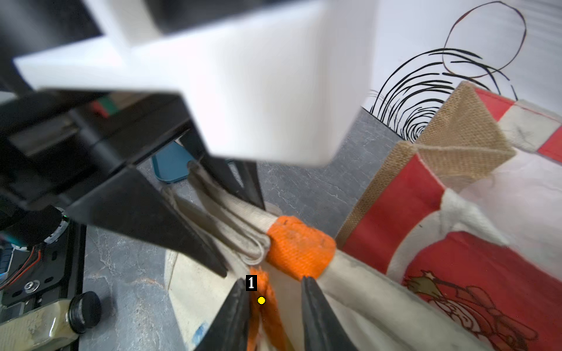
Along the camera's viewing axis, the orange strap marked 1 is 3in out.
